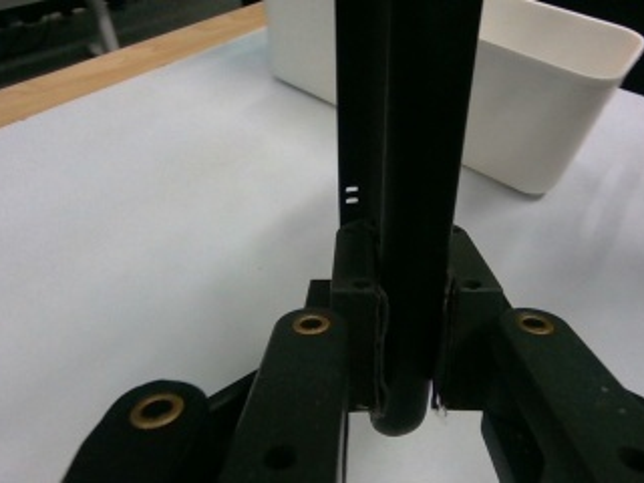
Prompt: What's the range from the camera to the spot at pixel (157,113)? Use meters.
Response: 0.359 m

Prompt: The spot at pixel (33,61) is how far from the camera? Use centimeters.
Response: 172.1 cm

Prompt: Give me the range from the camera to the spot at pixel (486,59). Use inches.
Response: 10.2 in

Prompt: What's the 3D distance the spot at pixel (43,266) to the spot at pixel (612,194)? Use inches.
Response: 14.8 in

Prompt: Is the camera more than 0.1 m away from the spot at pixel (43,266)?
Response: yes

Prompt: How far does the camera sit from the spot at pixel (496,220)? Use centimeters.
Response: 28.5 cm

